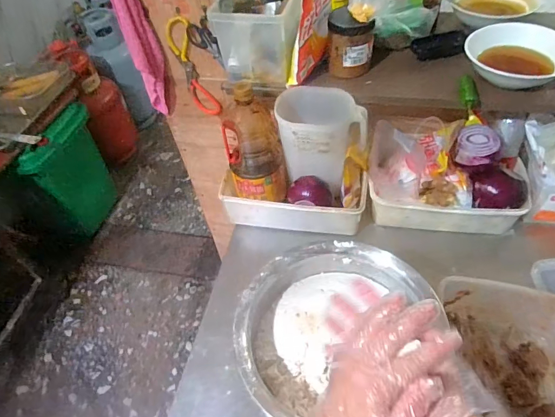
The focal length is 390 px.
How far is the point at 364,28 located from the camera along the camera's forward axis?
2.301ft

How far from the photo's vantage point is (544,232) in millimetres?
820

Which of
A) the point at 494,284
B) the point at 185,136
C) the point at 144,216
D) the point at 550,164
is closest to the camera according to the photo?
the point at 494,284

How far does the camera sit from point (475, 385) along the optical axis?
355mm

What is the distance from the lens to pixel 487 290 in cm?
65.2

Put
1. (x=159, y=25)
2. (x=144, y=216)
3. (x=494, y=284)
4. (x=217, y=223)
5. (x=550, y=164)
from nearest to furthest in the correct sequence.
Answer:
(x=494, y=284) < (x=550, y=164) < (x=159, y=25) < (x=217, y=223) < (x=144, y=216)

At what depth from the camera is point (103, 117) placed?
6.543 ft

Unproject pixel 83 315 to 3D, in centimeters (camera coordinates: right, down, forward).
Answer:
(-83.9, 46.5, 170.4)

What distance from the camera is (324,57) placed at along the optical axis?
0.79 m

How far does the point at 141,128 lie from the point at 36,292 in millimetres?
1042

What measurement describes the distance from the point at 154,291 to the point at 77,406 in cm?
51.0

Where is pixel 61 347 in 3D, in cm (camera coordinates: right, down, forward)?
(-89.2, 57.5, 163.1)

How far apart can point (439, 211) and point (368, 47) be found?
1.112 ft

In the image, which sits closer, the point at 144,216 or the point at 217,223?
the point at 217,223

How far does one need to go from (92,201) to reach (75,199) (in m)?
0.11

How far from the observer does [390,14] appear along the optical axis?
0.73 metres

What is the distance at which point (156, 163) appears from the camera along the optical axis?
2.27m

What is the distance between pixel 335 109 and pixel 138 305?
1366mm

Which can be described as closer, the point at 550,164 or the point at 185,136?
the point at 550,164

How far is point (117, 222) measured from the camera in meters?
2.02

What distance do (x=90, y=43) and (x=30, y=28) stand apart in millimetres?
306

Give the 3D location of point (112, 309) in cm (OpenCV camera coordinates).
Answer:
(-71.8, 44.0, 171.6)

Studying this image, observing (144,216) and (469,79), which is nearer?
(469,79)
